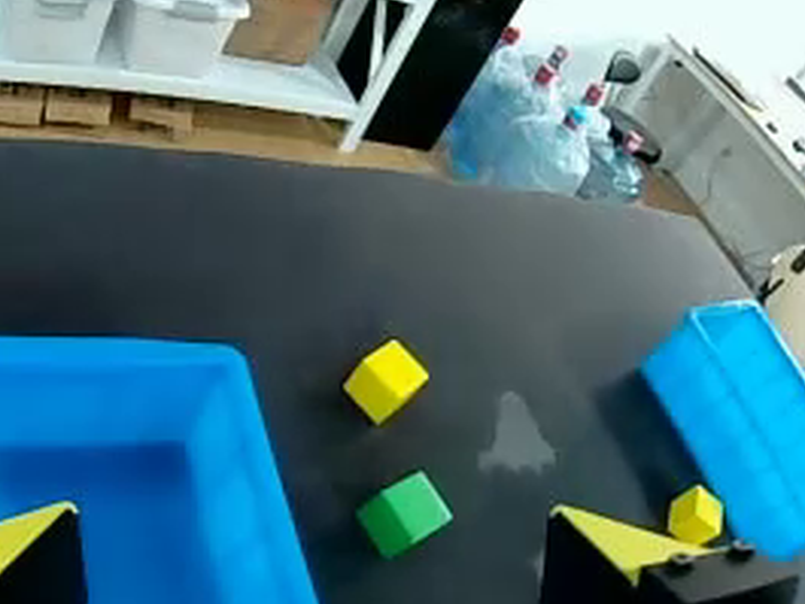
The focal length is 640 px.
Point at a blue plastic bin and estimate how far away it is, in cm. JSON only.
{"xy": [745, 408], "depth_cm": 40.5}
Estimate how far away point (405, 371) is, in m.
0.355
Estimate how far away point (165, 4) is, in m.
1.353
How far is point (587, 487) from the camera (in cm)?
38.7
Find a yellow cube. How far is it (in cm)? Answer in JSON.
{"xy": [387, 377], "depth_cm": 34.8}
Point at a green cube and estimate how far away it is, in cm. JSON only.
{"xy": [408, 511], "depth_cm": 29.4}
